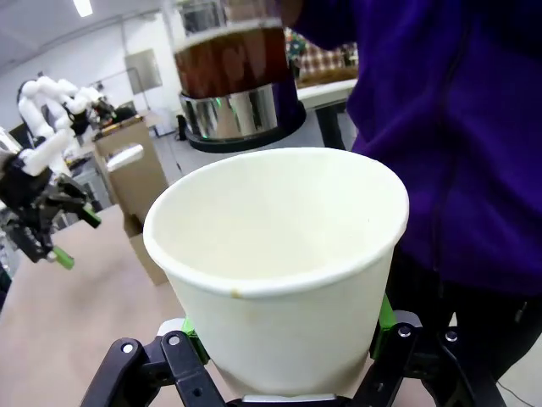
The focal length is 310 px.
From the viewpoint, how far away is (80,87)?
15.738 feet

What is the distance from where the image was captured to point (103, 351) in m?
0.339

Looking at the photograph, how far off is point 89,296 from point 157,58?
6.023 metres

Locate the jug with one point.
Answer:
[233,76]

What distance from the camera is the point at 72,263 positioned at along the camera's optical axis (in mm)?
363

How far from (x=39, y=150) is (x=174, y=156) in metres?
3.981

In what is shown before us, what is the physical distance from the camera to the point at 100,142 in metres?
0.410

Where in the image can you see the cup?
(279, 281)

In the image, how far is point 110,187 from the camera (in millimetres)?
428

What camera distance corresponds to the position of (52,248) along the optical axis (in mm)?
346

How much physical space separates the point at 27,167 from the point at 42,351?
278 mm

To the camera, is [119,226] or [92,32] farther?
[92,32]

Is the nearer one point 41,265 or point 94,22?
point 41,265

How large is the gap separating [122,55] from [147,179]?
5.958 metres

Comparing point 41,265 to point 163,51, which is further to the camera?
point 163,51

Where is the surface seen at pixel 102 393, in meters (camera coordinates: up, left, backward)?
(-0.052, 0.048, -0.069)

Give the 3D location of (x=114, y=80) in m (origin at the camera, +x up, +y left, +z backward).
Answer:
(2.495, 2.997, -5.068)

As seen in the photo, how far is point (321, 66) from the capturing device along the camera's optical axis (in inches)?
86.39

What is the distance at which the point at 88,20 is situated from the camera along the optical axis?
13.660 ft
